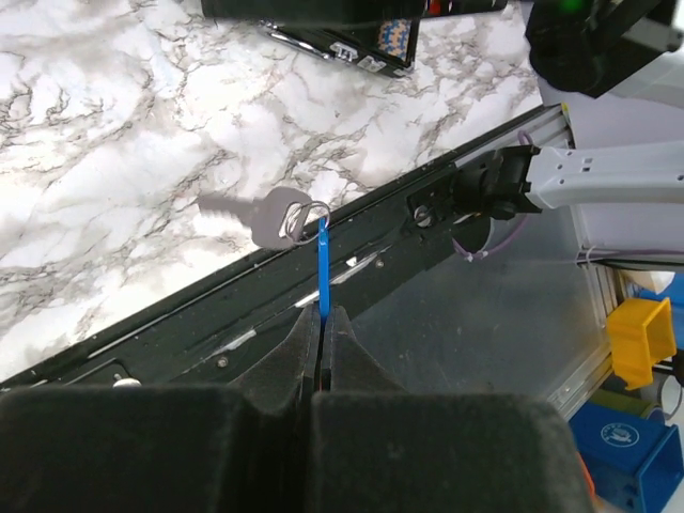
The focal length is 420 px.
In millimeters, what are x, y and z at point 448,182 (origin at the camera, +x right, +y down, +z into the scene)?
(155, -119, 628)

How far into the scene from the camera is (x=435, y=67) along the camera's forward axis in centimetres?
60.8

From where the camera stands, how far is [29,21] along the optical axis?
0.368 meters

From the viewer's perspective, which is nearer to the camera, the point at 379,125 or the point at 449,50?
the point at 379,125

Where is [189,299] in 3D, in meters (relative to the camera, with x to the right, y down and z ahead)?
(-0.170, 0.042, 0.459)

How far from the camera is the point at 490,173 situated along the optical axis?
555 millimetres

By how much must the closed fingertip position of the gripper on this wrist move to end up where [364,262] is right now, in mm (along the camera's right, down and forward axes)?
(34, -18, 420)

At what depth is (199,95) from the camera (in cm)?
44.5

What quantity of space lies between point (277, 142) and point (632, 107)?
0.591 metres

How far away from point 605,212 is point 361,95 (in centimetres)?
53.7

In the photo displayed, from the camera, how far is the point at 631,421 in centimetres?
207.3

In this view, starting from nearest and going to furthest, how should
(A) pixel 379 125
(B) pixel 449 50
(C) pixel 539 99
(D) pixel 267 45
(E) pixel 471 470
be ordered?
(E) pixel 471 470
(D) pixel 267 45
(A) pixel 379 125
(B) pixel 449 50
(C) pixel 539 99

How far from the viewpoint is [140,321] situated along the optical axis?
43.5 centimetres

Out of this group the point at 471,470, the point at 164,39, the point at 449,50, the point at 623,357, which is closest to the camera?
the point at 471,470

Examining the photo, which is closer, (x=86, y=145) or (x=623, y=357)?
(x=86, y=145)

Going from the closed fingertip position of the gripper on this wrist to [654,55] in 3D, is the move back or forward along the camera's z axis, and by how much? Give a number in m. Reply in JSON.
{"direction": "forward", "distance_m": 0.090}

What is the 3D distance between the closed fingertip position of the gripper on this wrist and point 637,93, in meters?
0.269

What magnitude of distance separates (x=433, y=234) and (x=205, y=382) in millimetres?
374

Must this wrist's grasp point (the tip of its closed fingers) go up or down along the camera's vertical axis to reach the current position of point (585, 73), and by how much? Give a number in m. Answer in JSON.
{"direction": "up", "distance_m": 0.133}

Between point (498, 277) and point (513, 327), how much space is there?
10.5cm

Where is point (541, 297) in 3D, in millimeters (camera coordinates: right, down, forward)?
(368, 67, 780)

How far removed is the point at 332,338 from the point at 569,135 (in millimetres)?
838

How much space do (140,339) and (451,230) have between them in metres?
0.452

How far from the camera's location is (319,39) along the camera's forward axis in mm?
477

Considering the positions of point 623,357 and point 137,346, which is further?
point 623,357

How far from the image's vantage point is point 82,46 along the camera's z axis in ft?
1.275

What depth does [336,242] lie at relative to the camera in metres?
0.547
